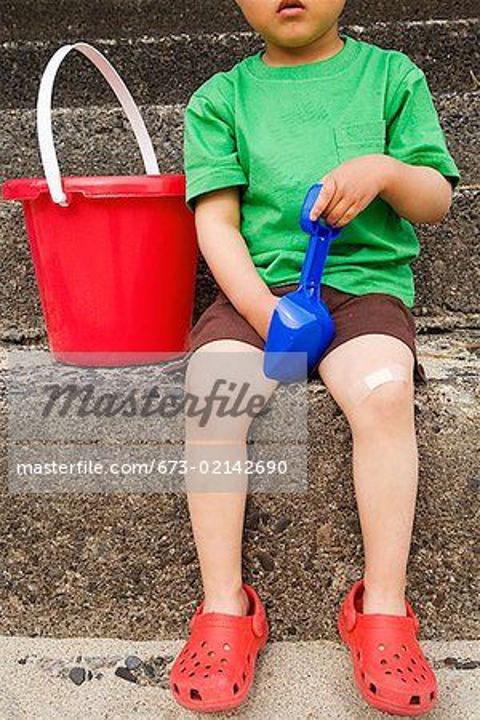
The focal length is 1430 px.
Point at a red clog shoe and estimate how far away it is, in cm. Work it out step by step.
Location: (388, 658)
Edge pixels: (349, 592), (420, 714)
Size in pixels = √((420 − 349)² + (714 − 592)²) = 141 px
Real size ≈ 12.6 cm
Distance = focal length × real size ÷ size in pixels = 1430 × 12.6 ÷ 141 = 127.8 cm
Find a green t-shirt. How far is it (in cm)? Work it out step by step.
Location: (309, 146)
Edge pixels: (204, 85), (418, 242)
Size in pixels = √((418 − 204)² + (242 − 85)²) = 265 px
Real size ≈ 28.0 cm
Distance = focal length × real size ÷ size in pixels = 1430 × 28.0 ÷ 265 = 151.1 cm
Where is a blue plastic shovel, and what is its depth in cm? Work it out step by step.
Location: (303, 308)
Edge pixels: (288, 381), (320, 183)
Size in pixels = √((320 − 288)² + (381 − 183)²) = 201 px
Real size ≈ 19.3 cm
Distance = focal length × real size ÷ size in pixels = 1430 × 19.3 ÷ 201 = 137.3 cm
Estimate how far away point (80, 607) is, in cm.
143.0
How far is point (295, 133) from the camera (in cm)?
151.0
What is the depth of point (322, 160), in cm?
149.8
